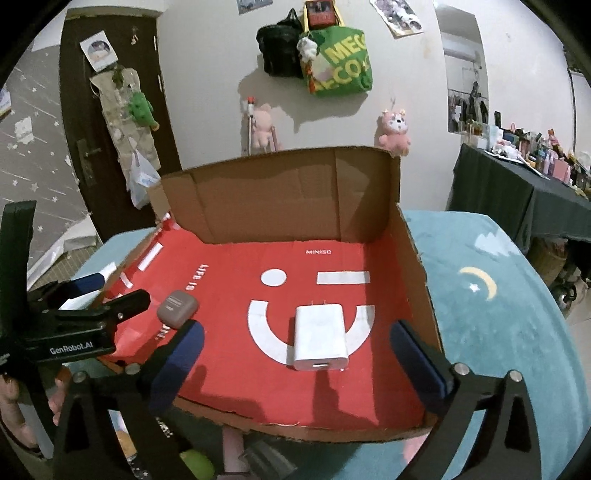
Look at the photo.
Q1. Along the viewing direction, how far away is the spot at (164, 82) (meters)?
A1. 1.005

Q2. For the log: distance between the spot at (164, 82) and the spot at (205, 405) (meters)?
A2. 1.776

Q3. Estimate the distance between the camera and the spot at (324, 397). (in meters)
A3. 0.162

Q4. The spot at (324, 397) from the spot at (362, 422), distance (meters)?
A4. 0.040

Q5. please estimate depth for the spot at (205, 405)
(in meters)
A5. 0.155

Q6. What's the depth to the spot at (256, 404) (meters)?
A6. 0.162

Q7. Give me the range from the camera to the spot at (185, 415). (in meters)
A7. 0.153

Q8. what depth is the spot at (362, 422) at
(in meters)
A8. 0.138

